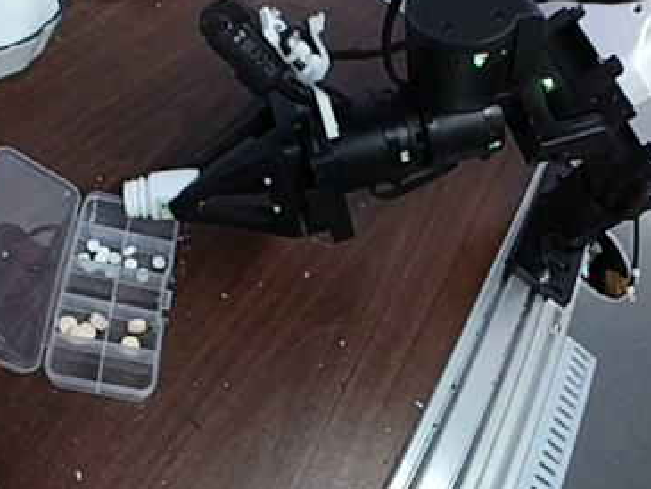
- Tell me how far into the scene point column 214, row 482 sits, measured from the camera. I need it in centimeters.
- about 32.4 centimeters
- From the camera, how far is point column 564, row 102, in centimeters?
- about 32.7 centimeters
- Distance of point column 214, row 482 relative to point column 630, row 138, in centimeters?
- about 39.9 centimeters
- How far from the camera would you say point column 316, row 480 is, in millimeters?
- about 347 millimeters
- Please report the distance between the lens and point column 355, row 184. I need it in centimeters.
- about 34.7 centimeters
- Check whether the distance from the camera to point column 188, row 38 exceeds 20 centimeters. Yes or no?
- yes
